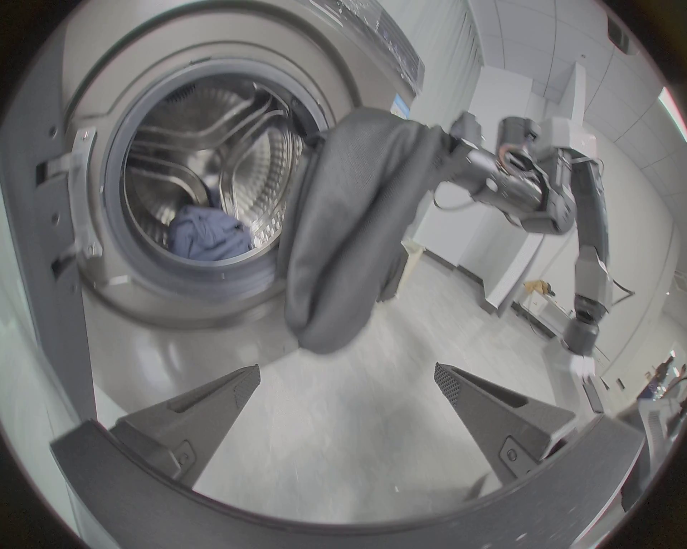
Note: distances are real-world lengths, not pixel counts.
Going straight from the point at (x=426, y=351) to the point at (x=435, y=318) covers 14.3 inches.
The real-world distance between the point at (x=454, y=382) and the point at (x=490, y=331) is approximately 63.8 inches.
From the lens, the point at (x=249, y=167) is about 17.4 inches away.
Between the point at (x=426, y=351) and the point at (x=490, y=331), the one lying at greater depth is the point at (x=490, y=331).
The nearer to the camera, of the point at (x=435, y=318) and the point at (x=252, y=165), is the point at (x=252, y=165).
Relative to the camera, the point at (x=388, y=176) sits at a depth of 6.8 inches.
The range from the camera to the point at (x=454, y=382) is 2.9 inches.
